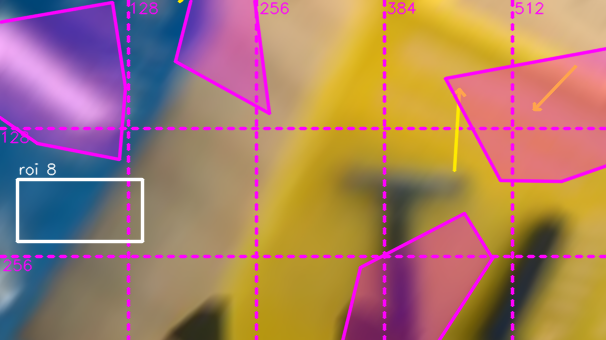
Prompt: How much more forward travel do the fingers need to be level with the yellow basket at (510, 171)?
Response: 9.5cm

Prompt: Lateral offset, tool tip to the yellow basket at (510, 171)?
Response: right by 8.2cm

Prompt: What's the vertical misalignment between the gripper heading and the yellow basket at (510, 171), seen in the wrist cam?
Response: up by 0.4cm

